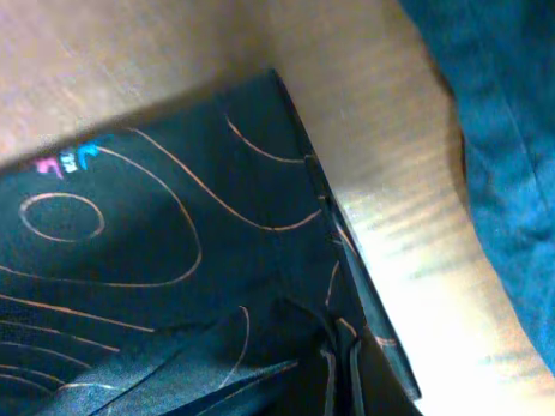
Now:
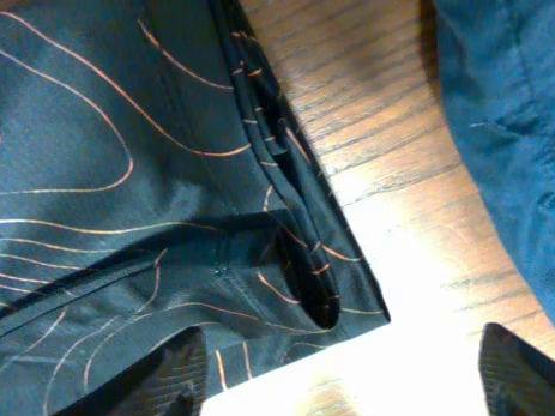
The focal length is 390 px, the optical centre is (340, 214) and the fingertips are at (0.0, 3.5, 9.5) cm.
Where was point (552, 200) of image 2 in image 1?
out of view
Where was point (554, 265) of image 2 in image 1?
out of view
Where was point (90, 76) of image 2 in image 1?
[179, 173]
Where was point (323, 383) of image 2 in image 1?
out of view
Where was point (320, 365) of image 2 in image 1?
out of view
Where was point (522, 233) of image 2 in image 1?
[541, 321]
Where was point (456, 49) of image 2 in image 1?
[482, 173]
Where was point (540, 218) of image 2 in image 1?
out of view
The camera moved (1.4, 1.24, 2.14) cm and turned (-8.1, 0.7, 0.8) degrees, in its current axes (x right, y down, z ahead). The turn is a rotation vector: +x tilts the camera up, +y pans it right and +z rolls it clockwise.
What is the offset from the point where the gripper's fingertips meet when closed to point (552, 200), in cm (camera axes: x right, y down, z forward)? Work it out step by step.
Same point in image 1: out of view, so can't triangulate
Depth ≈ 12.7 cm
Right of the camera = (x − centre x) × depth / focal length = (552 − 340) × 12.7 / 390 = 6.9 cm
Down from the camera = (y − centre y) × depth / focal length = (200 − 214) × 12.7 / 390 = -0.5 cm
Offset = (right, down, depth) − fingertips = (6.9, -0.5, 12.7) − (0.0, 3.5, 9.5) = (6.9, -4.0, 3.2) cm
Would the fingertips close on that exact spot? no
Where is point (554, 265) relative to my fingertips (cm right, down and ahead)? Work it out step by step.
Same point in image 1: out of view, so can't triangulate
Depth ≈ 13.9 cm
Right of the camera = (x − centre x) × depth / focal length = (554 − 340) × 13.9 / 390 = 7.6 cm
Down from the camera = (y − centre y) × depth / focal length = (265 − 214) × 13.9 / 390 = 1.8 cm
Offset = (right, down, depth) − fingertips = (7.6, 1.8, 13.9) − (0.0, 3.5, 9.5) = (7.6, -1.7, 4.4) cm
Would the fingertips close on that exact spot? no
